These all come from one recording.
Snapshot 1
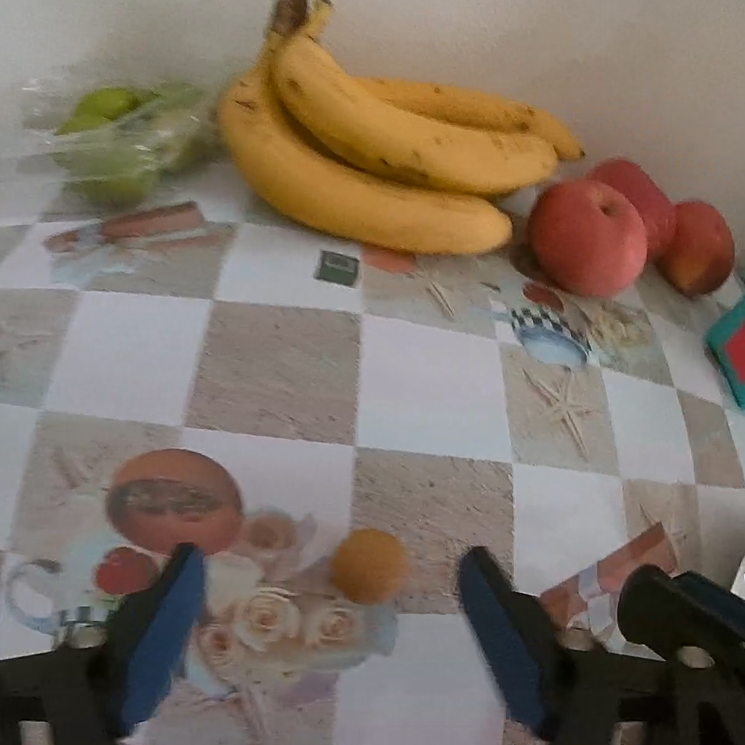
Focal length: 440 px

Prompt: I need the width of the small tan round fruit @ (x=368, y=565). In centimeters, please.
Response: 2.6 centimeters

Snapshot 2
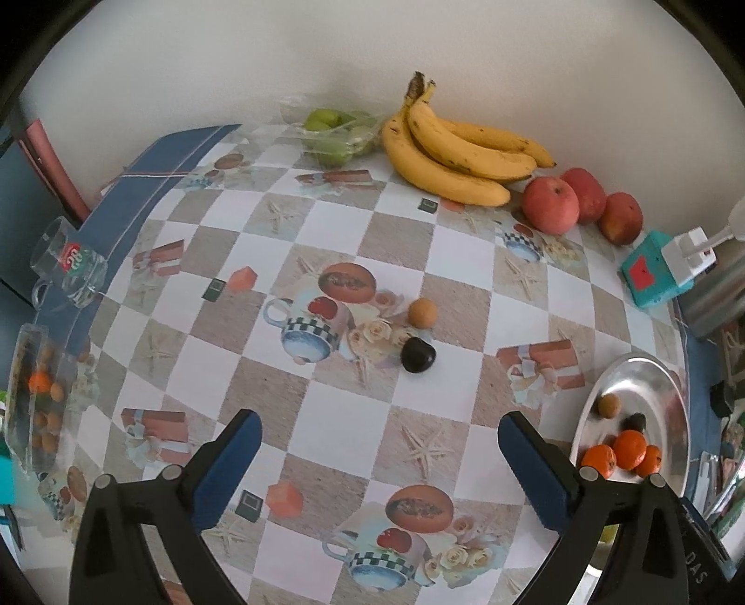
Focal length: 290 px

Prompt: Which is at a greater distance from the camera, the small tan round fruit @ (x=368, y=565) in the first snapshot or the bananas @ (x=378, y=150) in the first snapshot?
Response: the bananas

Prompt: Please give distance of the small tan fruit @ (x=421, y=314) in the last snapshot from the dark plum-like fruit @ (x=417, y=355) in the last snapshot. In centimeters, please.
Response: 3.5 centimeters

